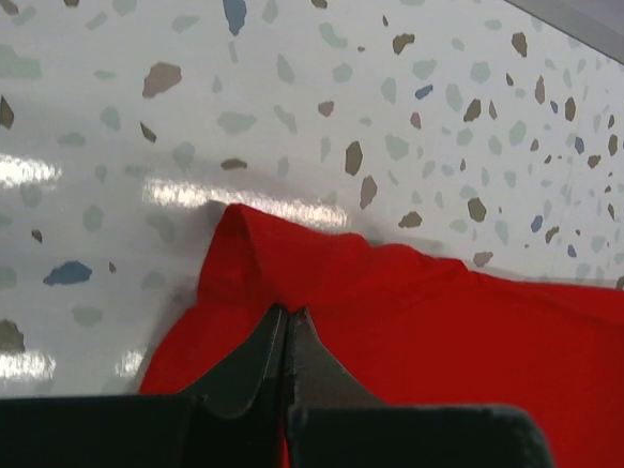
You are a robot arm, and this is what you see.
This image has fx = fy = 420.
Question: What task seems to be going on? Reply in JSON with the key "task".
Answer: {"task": "grasping or handling a red cloth"}

Question: What's the 3D distance the spot at pixel x=85, y=283 to the cloth at x=317, y=293 in centimetres? A rough figure will do. Number only.
Answer: 12

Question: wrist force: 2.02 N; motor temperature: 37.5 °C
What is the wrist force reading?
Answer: It reads 2.02 N.

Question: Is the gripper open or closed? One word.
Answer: Closed

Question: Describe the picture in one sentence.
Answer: A dark gripper is at a piece of red fabric lying on a shiny white surface speckled with grey, brown and blue chips.

Question: How far does the camera sit from the cloth at x=317, y=293 in centimetres? A rough figure will do. Number only.
Answer: 24

